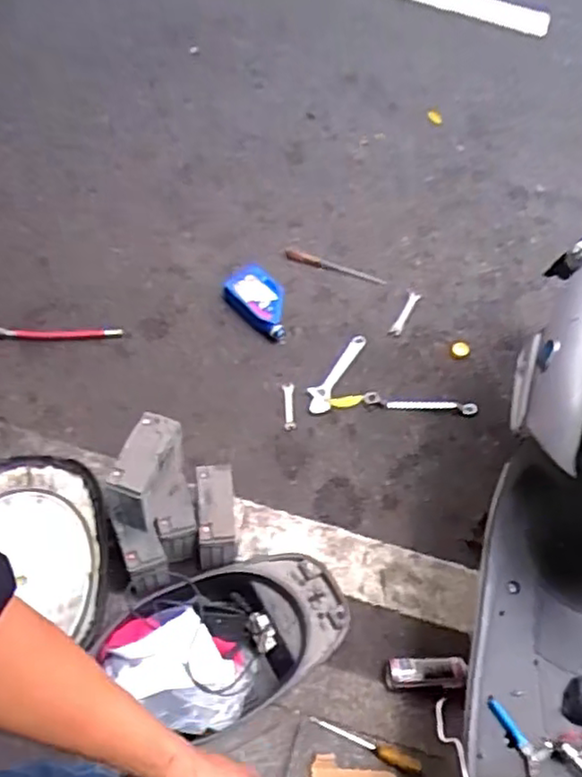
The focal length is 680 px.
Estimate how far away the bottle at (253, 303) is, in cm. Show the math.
Endpoints: (226, 278), (284, 336)
Real size ~ 22.5 cm
Size in pixels = sqrt((284 - 226)**2 + (336 - 278)**2) = 82 px
Distance from the camera = focal length * real size / size in pixels = 680 * 22.5 / 82 = 186.6 cm
